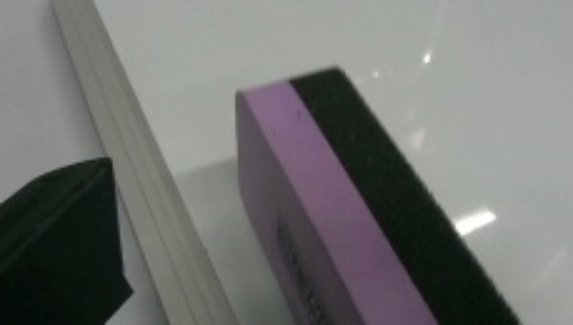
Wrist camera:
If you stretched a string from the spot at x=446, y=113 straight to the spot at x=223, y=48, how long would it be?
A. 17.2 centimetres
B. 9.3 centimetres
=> B. 9.3 centimetres
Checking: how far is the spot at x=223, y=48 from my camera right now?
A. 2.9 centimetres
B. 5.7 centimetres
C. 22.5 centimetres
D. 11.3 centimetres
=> C. 22.5 centimetres
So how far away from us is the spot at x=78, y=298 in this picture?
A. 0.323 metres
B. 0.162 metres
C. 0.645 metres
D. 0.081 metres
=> D. 0.081 metres
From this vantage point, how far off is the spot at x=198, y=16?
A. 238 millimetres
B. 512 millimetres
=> A. 238 millimetres
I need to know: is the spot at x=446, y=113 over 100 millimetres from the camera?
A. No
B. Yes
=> B. Yes
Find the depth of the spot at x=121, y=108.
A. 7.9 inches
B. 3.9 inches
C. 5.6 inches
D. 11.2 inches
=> A. 7.9 inches
